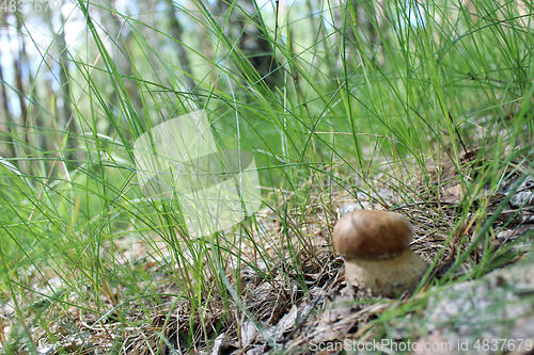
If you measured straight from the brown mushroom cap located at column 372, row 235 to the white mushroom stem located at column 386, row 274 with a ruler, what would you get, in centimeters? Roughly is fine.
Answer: 3 cm
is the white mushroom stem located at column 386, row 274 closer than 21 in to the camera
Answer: yep
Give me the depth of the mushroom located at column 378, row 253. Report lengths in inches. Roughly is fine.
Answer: 10 in
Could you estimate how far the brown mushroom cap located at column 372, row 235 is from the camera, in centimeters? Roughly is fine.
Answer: 26 cm
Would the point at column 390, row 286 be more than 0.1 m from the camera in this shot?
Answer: yep
